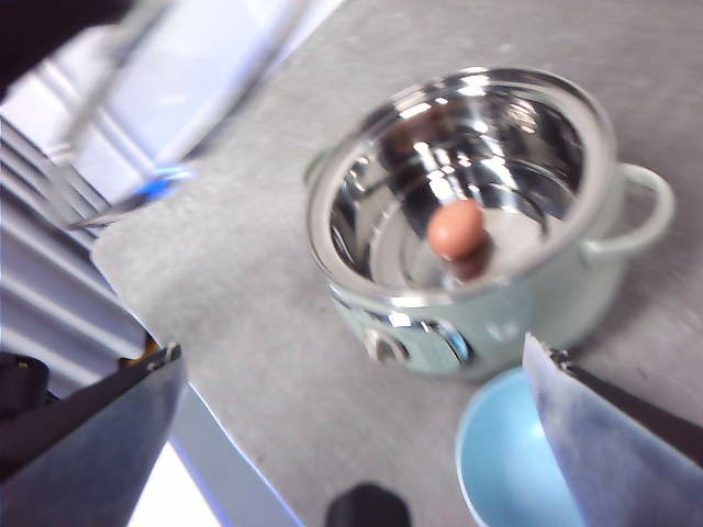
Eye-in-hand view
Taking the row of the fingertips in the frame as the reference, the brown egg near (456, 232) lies above it.
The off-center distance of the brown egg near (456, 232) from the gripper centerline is 3.2 inches right.
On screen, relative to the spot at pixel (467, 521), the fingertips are higher.
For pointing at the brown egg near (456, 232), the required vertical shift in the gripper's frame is down.
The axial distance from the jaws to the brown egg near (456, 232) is 10.8 inches.
